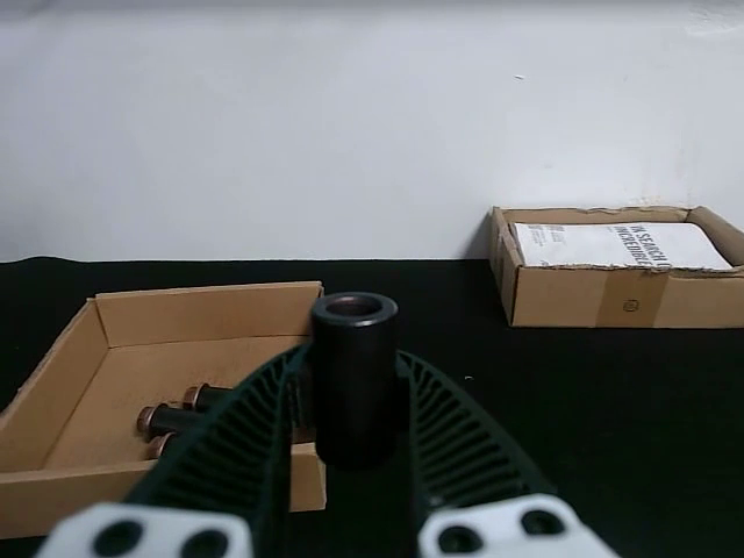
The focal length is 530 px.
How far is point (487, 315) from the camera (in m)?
0.407
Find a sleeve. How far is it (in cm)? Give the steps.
Pixel: (355, 337)
Edge pixels: (351, 469), (354, 292)
Span in the image = sqrt((354 - 351)**2 + (469 - 292)**2) = 177 px
Real span ~ 4.1 cm
Distance = focal length * real span / span in the image = 530 * 4.1 / 177 = 12.3 cm
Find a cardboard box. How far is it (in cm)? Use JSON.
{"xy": [204, 312], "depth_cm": 36.7}
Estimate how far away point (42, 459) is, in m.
0.282
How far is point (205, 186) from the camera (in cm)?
44.8
